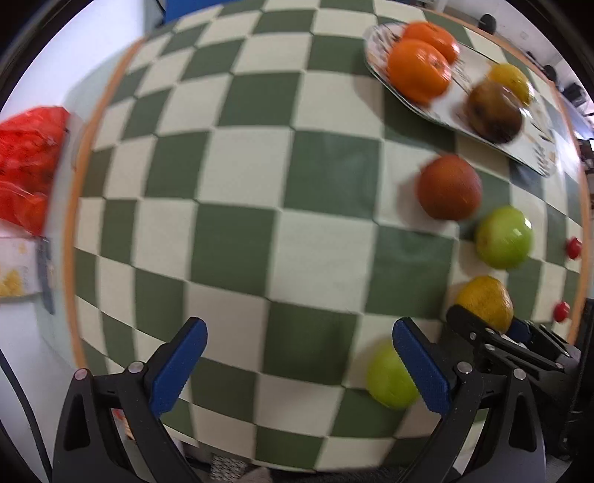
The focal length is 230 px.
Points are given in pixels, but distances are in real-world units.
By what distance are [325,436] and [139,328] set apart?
9.65 inches

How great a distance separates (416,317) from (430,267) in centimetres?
4.6

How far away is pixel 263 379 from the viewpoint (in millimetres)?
194

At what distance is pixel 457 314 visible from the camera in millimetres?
134

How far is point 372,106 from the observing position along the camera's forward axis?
0.176 m

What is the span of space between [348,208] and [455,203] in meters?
0.087

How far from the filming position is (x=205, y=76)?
19.5 centimetres

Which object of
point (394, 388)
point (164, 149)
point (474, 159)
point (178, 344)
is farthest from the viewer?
point (164, 149)

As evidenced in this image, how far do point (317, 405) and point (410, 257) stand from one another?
0.166m

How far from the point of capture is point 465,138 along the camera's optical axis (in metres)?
0.166

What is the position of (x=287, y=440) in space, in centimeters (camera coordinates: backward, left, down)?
(-19.3, 1.2, 21.5)

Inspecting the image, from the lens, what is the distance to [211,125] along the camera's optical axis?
194mm

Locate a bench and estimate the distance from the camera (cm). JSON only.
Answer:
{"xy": [260, 208], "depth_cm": 19.0}

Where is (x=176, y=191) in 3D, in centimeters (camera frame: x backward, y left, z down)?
(-19.9, 12.3, -6.1)

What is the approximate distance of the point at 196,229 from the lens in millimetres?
197

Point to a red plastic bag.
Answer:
(26, 167)

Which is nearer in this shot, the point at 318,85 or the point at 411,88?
the point at 411,88

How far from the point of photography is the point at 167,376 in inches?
2.60

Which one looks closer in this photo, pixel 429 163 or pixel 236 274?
pixel 429 163
